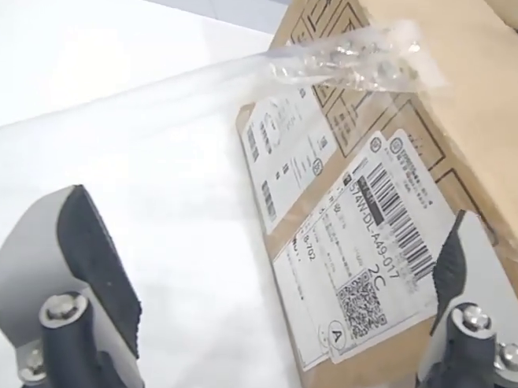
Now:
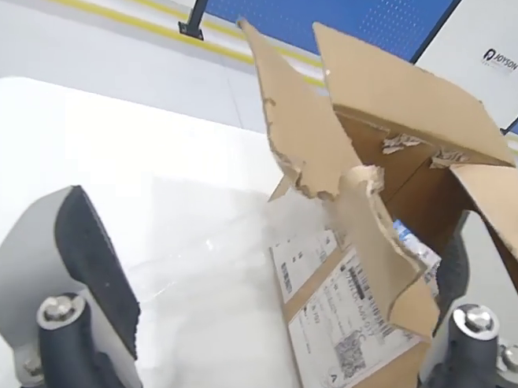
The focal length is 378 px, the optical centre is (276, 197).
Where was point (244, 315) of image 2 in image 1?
[213, 251]
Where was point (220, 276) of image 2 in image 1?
[180, 202]
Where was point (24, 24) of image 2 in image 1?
out of view
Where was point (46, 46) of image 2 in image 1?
out of view
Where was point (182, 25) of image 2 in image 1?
out of view
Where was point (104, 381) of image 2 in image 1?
on the gripper
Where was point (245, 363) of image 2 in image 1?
[214, 315]
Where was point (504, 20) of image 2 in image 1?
out of view
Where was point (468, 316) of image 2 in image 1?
on the gripper
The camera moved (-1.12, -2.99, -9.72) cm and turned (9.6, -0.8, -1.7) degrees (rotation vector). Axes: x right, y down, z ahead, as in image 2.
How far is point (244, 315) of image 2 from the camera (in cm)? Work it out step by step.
Match in image 1: (213, 251)
Lens distortion: small
Corrected for the turn = (213, 251) rotated by (-9.6, 0.8, 1.7) degrees = (213, 316)
Shift in x = 213 - 244 = -31 px
Pixels from centre = 213 - 276 = -63 px
Depth = (focal length * move right - pixels from centre * move ahead) / shift = (378 * (-1.12) - (-63) * (-9.72)) / (-31) = (-423.36 - 612.36) / (-31) = -1035.72 / (-31) = 33.4 cm
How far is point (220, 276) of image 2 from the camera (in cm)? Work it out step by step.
Match in image 1: (180, 202)
Lens distortion: small
Corrected for the turn = (180, 202) rotated by (-9.6, 0.8, 1.7) degrees = (183, 263)
Shift in x = 183 - 220 = -37 px
Pixels from centre = 183 - 276 = -93 px
Depth = (focal length * move right - pixels from centre * move ahead) / shift = (378 * (-1.12) - (-93) * (-9.72)) / (-37) = (-423.36 - 903.96) / (-37) = -1327.32 / (-37) = 35.9 cm
